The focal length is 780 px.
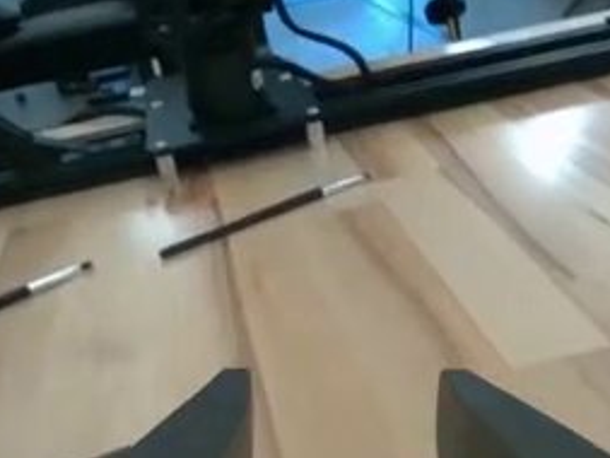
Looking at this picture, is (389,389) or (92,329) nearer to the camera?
(389,389)

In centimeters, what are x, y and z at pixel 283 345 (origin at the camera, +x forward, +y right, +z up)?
(33.7, -1.0, -5.1)

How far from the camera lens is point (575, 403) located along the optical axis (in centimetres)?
27.7

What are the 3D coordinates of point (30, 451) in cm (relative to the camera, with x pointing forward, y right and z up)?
(29.6, -10.7, -8.7)

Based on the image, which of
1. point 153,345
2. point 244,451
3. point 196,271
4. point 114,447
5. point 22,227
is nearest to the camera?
point 244,451

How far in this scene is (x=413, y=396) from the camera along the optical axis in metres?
0.293

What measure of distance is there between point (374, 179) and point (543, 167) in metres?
0.099

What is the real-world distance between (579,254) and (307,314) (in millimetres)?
130

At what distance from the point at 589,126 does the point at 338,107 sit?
17.0 cm

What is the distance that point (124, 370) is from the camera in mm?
338

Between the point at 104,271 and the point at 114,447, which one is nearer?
the point at 114,447

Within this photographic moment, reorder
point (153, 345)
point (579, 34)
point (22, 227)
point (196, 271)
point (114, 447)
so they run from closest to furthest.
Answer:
1. point (114, 447)
2. point (153, 345)
3. point (196, 271)
4. point (22, 227)
5. point (579, 34)

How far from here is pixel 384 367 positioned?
31.2cm

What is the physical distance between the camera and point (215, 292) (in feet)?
1.275

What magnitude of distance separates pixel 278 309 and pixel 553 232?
5.56 inches

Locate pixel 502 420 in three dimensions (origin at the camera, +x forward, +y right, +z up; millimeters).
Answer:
(88, 22, -22)

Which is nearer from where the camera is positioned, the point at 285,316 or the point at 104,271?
the point at 285,316

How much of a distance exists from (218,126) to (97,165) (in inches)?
3.50

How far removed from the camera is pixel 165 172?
20.93 inches

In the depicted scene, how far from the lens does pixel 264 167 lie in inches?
21.06

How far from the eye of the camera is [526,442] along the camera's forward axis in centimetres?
8.2

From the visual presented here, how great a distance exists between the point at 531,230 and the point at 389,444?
167 millimetres

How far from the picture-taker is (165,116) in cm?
58.7
